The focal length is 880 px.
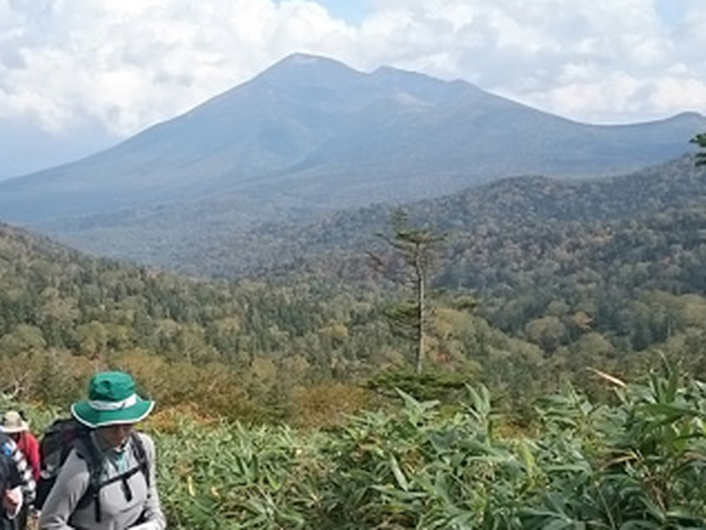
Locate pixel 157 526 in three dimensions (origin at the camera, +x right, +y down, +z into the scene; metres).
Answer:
(-0.91, 1.21, 3.96)

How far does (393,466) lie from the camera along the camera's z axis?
180 inches

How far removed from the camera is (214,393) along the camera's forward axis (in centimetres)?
3354

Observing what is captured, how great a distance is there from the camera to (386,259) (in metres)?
39.2

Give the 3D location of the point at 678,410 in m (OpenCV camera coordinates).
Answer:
(1.16, 0.53, 3.19)

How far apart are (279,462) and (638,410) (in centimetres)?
373

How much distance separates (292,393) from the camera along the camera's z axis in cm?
3872

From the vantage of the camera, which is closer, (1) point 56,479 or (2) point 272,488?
(1) point 56,479

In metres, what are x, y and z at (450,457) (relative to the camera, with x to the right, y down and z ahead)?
(0.49, 0.98, 4.44)

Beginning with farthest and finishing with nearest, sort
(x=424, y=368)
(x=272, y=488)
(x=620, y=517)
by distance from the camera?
(x=424, y=368) > (x=272, y=488) > (x=620, y=517)

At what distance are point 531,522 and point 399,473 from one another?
972 mm

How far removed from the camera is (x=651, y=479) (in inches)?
131

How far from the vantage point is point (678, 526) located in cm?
312

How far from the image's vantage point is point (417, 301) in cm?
3612

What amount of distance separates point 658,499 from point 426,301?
108ft

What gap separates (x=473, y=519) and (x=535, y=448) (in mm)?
666

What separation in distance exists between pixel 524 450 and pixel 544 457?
0.23m

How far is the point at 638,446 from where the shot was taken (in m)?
3.45

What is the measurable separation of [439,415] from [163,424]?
18065mm

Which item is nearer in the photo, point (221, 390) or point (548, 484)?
point (548, 484)

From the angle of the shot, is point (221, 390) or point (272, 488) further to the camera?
point (221, 390)

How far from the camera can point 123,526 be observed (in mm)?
3863

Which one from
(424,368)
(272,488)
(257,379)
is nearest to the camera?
(272,488)
